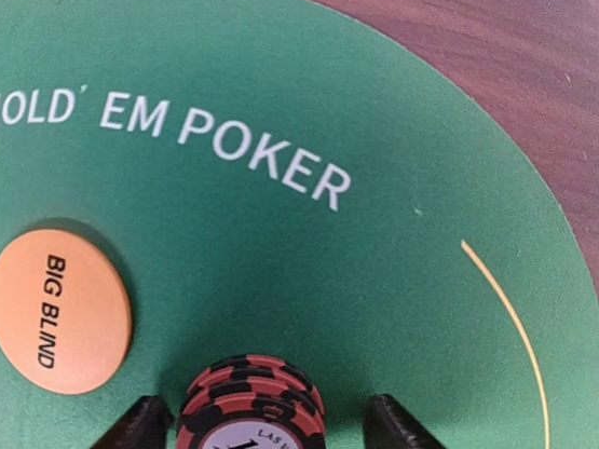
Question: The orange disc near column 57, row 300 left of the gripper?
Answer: yes

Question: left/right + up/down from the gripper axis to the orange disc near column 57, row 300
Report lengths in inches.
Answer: left by 2.3 inches; up by 1.2 inches

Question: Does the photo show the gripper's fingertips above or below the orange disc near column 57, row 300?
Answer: below

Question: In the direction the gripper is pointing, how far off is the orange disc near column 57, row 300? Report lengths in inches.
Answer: around 0.5 inches

